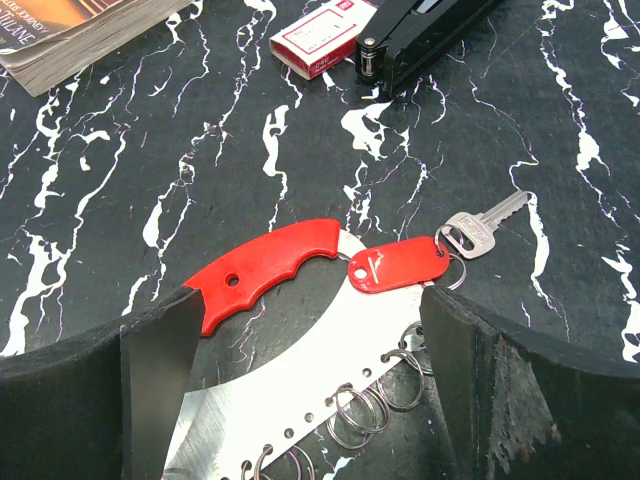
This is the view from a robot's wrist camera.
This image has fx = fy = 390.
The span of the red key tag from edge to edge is two centimetres.
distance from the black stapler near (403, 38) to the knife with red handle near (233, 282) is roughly sixteen centimetres
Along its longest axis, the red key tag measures five centimetres.
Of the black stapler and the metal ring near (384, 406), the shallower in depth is the metal ring.
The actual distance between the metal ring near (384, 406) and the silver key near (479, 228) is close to ten centimetres.
